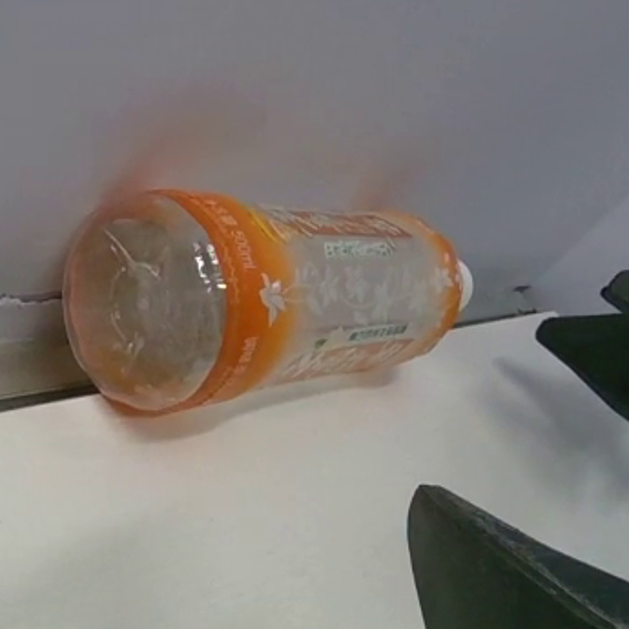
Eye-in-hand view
Q: What's the yellow bottle's width? (Unit: mm)
A: 55 millimeters
Q: What is the distance between the camera and the yellow bottle? (Unit: mm)
A: 211 millimeters
